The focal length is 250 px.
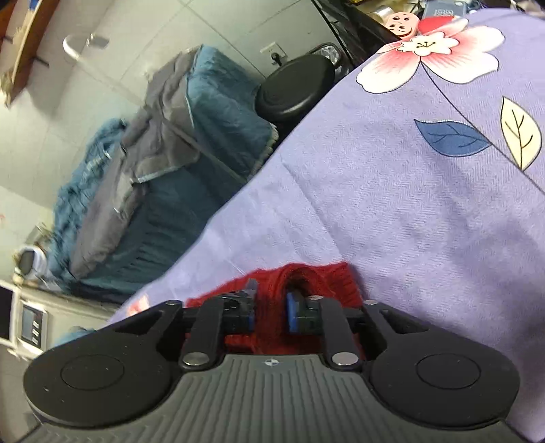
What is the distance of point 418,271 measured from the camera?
15.2cm

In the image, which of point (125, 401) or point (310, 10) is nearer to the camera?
point (125, 401)

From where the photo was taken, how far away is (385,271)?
170 millimetres

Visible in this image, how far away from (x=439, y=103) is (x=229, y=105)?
2.139 feet

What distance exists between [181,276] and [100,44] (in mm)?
1002

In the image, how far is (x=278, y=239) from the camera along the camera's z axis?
9.97 inches

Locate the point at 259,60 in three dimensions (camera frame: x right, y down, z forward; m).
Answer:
(-0.079, -0.802, 1.051)

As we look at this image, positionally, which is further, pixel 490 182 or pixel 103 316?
pixel 103 316

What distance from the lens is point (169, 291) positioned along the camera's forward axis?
38.7 centimetres

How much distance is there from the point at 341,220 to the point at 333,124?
3.88 inches

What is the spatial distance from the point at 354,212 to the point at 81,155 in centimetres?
193.4

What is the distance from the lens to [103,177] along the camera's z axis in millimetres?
1184

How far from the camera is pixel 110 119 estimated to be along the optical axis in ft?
3.920

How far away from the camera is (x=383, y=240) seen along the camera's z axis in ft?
0.580

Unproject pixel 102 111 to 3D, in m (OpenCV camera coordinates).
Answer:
(-1.023, -0.673, 1.131)

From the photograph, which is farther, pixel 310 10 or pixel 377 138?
pixel 310 10

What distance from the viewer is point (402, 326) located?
0.073 metres

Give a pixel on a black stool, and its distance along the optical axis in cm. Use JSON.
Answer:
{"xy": [293, 88], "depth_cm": 79.3}
